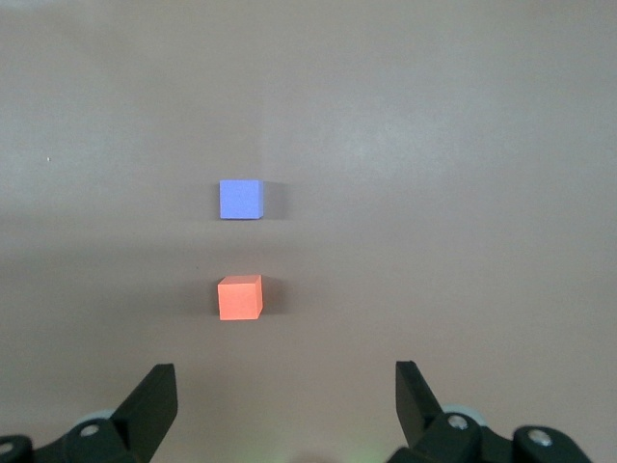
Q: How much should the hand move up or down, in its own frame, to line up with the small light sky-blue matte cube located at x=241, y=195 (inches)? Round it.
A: up by 3 inches
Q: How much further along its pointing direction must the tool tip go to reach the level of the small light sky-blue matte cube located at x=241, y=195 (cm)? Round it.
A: 43 centimeters
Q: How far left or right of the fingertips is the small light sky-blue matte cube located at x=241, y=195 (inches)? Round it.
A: left by 4 inches
